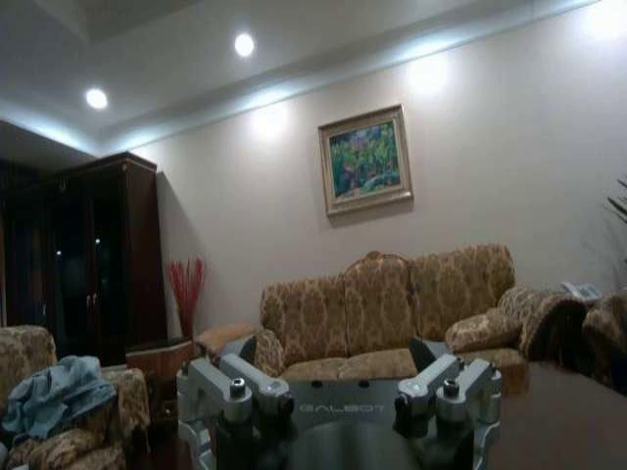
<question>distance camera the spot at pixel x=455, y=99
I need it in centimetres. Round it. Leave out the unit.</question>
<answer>286</answer>
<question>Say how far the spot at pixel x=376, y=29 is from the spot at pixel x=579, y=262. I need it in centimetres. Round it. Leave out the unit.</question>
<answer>228</answer>
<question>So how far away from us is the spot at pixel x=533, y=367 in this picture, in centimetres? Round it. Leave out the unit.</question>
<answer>140</answer>
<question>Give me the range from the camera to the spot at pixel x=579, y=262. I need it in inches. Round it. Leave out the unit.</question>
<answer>102</answer>
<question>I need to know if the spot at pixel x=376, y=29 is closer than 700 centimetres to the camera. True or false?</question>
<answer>true</answer>
